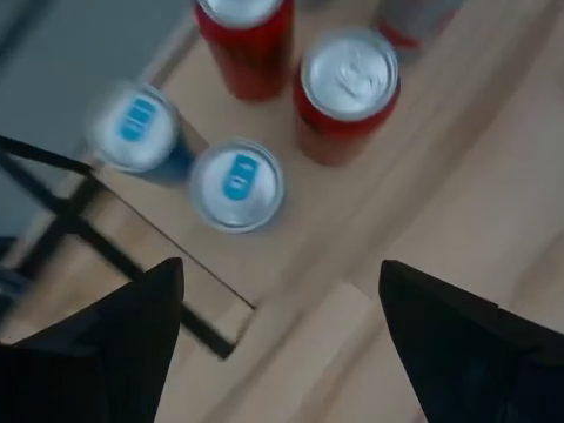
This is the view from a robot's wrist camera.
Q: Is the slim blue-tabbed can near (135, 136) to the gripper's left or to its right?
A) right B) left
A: B
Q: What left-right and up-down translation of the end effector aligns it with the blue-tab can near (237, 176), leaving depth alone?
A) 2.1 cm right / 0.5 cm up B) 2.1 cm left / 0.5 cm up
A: B
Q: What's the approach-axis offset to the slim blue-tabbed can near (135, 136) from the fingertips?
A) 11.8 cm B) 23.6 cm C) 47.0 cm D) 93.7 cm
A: A
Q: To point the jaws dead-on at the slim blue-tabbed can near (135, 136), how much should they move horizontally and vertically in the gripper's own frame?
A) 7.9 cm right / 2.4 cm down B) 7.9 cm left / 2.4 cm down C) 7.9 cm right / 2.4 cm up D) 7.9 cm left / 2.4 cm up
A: D
